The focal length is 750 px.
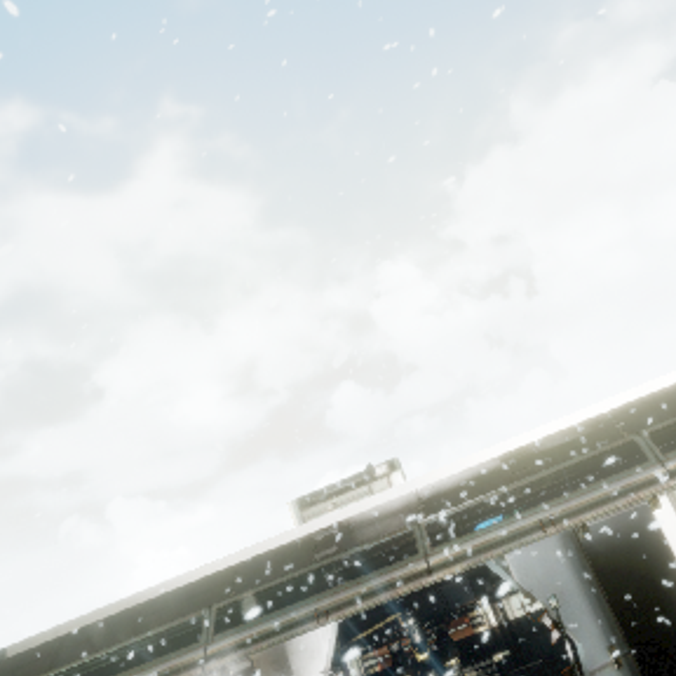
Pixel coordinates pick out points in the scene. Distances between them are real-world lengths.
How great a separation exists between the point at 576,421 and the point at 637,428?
4.28 feet

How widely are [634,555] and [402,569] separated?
321cm

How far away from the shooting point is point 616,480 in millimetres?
10739

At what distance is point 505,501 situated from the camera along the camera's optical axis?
15740 millimetres

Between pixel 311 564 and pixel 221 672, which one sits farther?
pixel 311 564

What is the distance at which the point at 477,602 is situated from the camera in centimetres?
1802

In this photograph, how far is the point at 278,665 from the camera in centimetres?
1031

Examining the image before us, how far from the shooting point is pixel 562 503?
1081cm

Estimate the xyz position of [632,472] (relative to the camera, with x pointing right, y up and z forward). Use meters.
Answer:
(4.20, -1.92, 10.72)

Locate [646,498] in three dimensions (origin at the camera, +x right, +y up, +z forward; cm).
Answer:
(417, -217, 1017)

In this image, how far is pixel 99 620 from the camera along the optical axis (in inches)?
567

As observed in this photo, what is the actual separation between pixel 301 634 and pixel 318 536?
9.97 ft

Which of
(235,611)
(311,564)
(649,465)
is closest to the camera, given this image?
(649,465)

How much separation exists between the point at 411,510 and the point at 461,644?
6764 millimetres

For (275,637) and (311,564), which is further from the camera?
(311,564)

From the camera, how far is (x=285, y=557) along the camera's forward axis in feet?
44.4

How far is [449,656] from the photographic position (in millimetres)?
16420

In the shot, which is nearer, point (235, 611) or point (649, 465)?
point (649, 465)

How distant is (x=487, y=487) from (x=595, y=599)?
10.4 feet

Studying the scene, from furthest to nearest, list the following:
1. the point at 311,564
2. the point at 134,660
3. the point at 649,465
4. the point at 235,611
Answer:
the point at 134,660 → the point at 235,611 → the point at 311,564 → the point at 649,465

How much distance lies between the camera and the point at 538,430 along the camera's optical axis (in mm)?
13583

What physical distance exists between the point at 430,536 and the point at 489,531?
5236mm

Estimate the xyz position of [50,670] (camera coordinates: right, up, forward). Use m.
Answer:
(-5.06, -5.87, 13.62)
